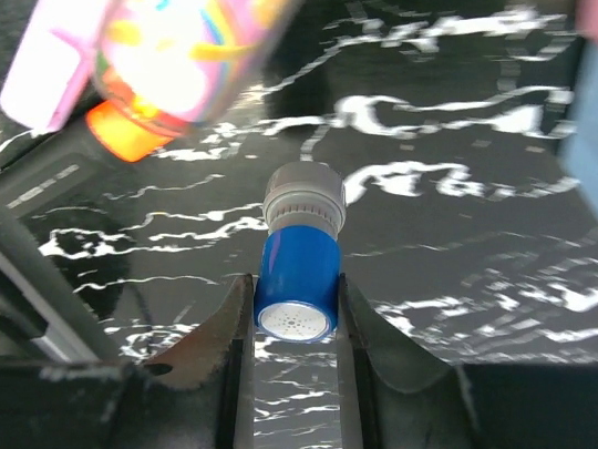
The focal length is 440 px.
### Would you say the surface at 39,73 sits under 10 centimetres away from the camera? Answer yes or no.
No

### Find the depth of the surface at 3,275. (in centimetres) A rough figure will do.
27 centimetres

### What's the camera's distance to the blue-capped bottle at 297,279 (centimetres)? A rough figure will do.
13 centimetres

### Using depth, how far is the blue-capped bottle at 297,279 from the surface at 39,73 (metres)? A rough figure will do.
0.12 metres

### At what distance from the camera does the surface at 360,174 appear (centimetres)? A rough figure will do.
22 centimetres

